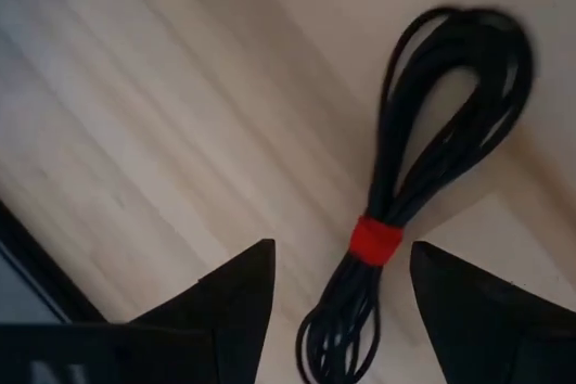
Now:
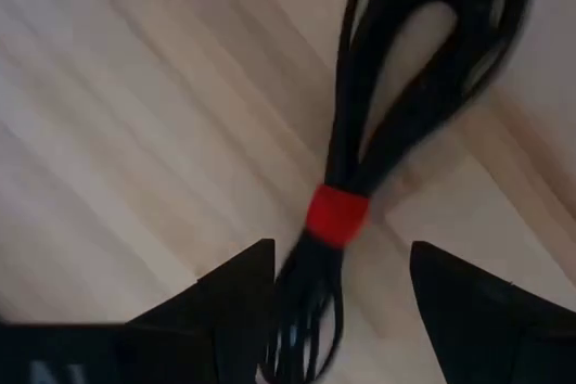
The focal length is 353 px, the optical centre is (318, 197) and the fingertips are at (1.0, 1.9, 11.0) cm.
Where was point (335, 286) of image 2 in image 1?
[373, 300]
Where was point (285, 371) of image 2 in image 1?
[330, 372]
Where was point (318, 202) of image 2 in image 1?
[359, 229]
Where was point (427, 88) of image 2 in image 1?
[453, 136]
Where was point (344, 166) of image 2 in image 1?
[381, 199]
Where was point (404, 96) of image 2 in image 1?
[435, 143]
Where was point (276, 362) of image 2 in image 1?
[321, 364]
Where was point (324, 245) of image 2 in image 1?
[364, 265]
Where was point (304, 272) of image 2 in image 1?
[350, 287]
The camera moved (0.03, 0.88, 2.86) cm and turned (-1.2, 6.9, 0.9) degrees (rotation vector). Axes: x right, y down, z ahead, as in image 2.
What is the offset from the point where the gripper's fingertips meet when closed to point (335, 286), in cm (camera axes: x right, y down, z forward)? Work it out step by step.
Same point in image 1: (373, 300)
Lens distortion: small
Without the rotation = (373, 300) rotated by (1.2, -6.9, -0.9) degrees = (331, 290)
Disparity in x = 331 - 335 = -4 px, too small to triangulate
Estimated depth: about 14.4 cm
Right of the camera = (x - centre x) * depth / focal length = (335 - 318) * 14.4 / 353 = 0.7 cm
Down from the camera = (y - centre y) * depth / focal length = (286 - 197) * 14.4 / 353 = 3.6 cm
Offset = (right, down, depth) - fingertips = (0.7, 3.6, 14.4) - (1.0, 1.9, 11.0) = (-0.3, 1.7, 3.4) cm
Between the fingers? no
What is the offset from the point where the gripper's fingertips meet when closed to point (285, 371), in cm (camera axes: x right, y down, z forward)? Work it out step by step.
Same point in image 1: (330, 372)
Lens distortion: small
Without the rotation = (330, 372) rotated by (1.2, -6.9, -0.9) degrees = (290, 363)
Disparity in y = 363 - 371 = -8 px, too small to triangulate
Estimated depth: about 15.0 cm
Right of the camera = (x - centre x) * depth / focal length = (285 - 318) * 15.0 / 353 = -1.4 cm
Down from the camera = (y - centre y) * depth / focal length = (371 - 197) * 15.0 / 353 = 7.4 cm
Offset = (right, down, depth) - fingertips = (-1.4, 7.4, 15.0) - (1.0, 1.9, 11.0) = (-2.4, 5.5, 4.0) cm
Between the fingers? no
